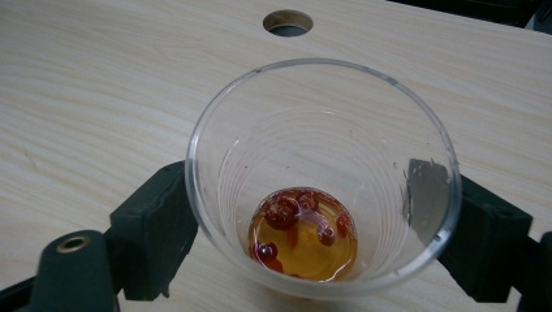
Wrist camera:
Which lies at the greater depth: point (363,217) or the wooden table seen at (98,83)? the wooden table seen at (98,83)
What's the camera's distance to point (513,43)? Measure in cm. 26.2 cm
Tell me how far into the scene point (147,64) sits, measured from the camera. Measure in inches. 9.5 in
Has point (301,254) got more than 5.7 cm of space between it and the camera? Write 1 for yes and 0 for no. 1
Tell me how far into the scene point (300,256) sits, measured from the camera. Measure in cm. 13.3 cm
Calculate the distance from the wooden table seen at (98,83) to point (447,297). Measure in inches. 10.9 in
